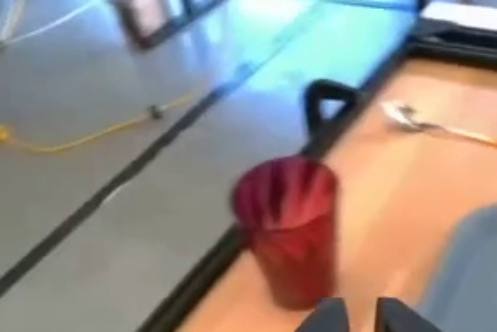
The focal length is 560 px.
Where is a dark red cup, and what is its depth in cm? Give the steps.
Location: (288, 190)
Endpoints: (285, 159), (285, 307)
Apparent span = 307 − 159 = 148 px
Real span ≈ 13.2 cm
Distance from the camera = focal length × real span / apparent span = 560 × 13.2 / 148 = 49.9 cm
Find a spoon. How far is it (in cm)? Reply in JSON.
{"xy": [398, 110], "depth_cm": 69.4}
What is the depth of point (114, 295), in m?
1.68
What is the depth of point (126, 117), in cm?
245.8
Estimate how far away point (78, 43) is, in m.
3.11
